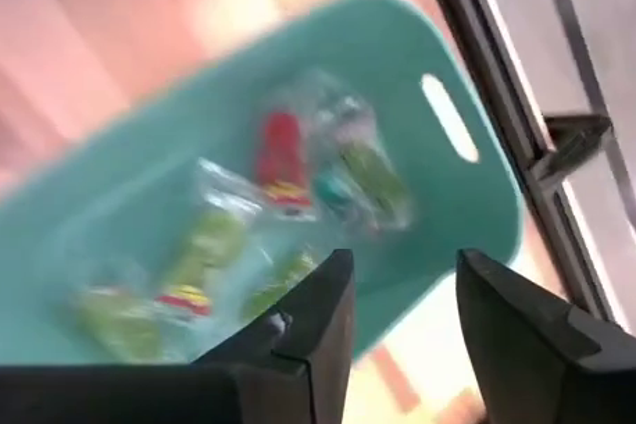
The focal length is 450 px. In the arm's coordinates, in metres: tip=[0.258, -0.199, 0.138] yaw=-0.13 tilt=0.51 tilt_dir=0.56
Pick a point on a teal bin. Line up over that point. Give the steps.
Teal bin: at (390, 74)
Where the gripper would land: (288, 221)
Offset right in the picture ≈ 0.043 m
Offset up in the picture ≈ 0.073 m
Picture right, in the arm's axes = (cos(yaw), sin(yaw)) = (cos(-0.13), sin(-0.13)) = (0.992, -0.130)
Picture up, in the arm's axes = (-sin(yaw), cos(yaw)) = (0.130, 0.992)
Move = offset right · picture right + offset up · picture up = 0.043 · (0.992, -0.130) + 0.073 · (0.130, 0.992) = (0.052, 0.067) m
New position = tip + move = (0.258, -0.199) + (0.052, 0.067) = (0.310, -0.132) m
Distance to move = √(0.052² + 0.067²) = 0.085 m
Already lined up (within 0.02 m)? 0.085 ≥ 0.02, so no
